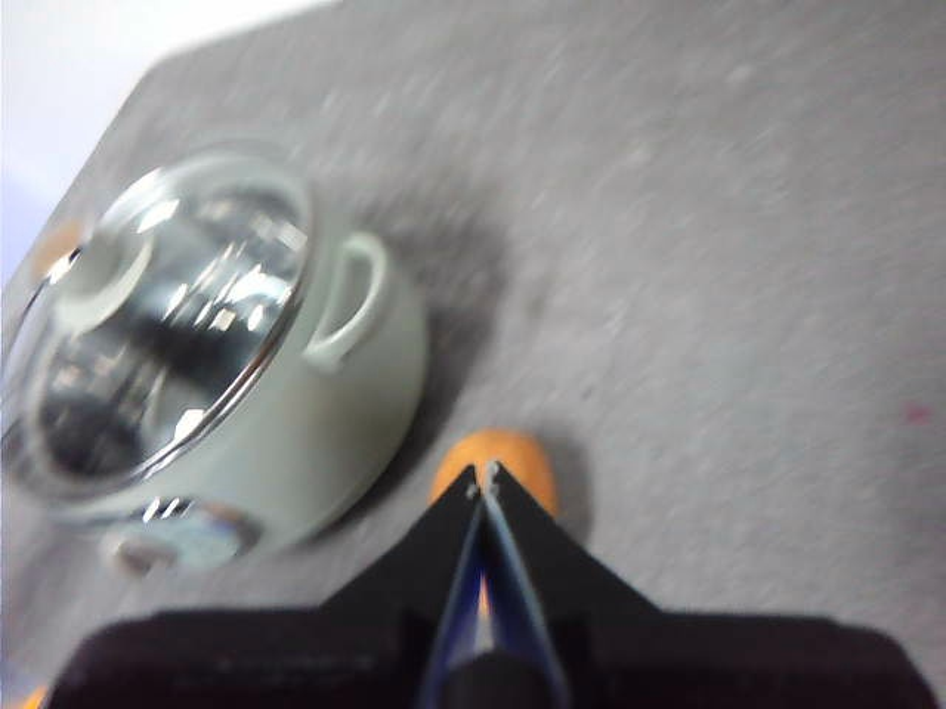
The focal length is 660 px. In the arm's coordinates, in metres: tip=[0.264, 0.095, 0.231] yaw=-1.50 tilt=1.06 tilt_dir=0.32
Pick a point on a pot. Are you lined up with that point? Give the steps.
Pot: pixel (297, 429)
Spot straight below the gripper: (679, 684)
Offset right in the picture ≈ -0.155 m
Offset up in the picture ≈ 0.112 m
Picture right, in the arm's axes = (cos(yaw), sin(yaw)) = (cos(-1.50), sin(-1.50)) = (0.071, -0.997)
Picture up, in the arm's axes = (-sin(yaw), cos(yaw)) = (0.997, 0.071)
Move = offset right × picture right + offset up × picture up = -0.155 × (0.071, -0.997) + 0.112 × (0.997, 0.071) = (0.101, 0.162) m
Goal = tip + move = (0.264, 0.095) + (0.101, 0.162) = (0.365, 0.257) m
Distance to move = √(0.101² + 0.162²) = 0.191 m
Lined up (within 0.02 m)? 0.191 ≥ 0.02, so no
